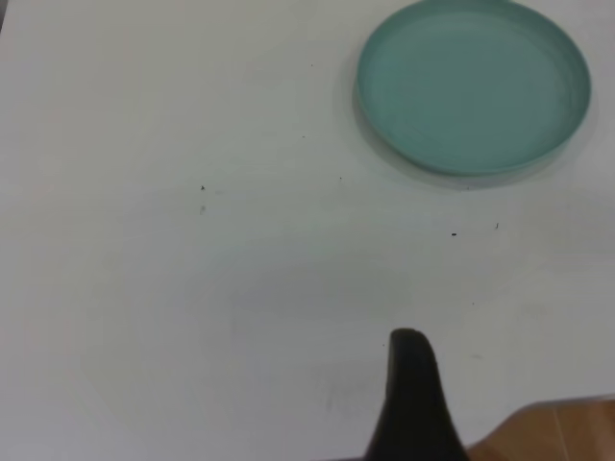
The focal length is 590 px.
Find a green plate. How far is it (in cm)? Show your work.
Position in the image: (473, 86)
Edges: (357, 87), (589, 87)
Apparent size = 589 − 357 = 232 px
Actual size ≈ 19.7 cm
Distance from the camera = focal length × actual size ÷ apparent size = 590 × 19.7 ÷ 232 = 50.1 cm
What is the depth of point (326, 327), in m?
0.442
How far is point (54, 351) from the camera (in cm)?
44.7
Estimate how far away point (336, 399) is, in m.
0.418
